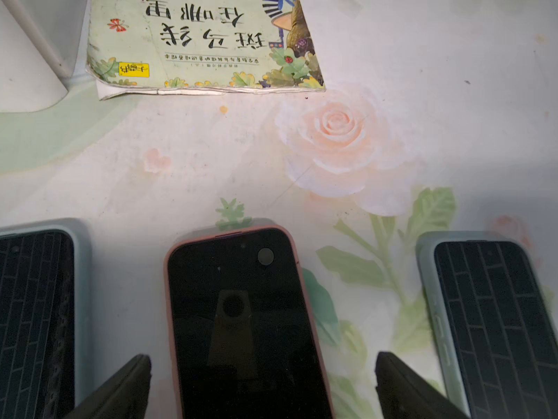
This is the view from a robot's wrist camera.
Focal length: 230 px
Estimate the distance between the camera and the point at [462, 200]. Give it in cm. 18.7
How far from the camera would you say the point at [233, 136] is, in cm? 16.4
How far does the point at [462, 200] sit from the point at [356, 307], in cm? 11.9
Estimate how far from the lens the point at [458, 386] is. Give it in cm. 13.1
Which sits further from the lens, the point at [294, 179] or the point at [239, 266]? point at [294, 179]
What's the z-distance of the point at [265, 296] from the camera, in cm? 12.4
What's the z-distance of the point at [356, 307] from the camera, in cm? 14.2
